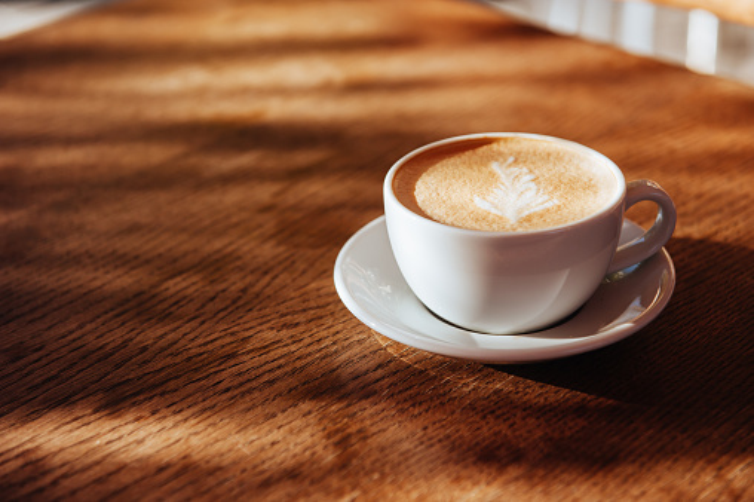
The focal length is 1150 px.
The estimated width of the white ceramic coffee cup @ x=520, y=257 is 11.7 cm.
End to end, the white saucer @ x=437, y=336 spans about 14.3 cm.
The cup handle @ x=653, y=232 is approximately 2.4 cm in width.
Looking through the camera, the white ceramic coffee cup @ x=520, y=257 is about 48.0 cm away.
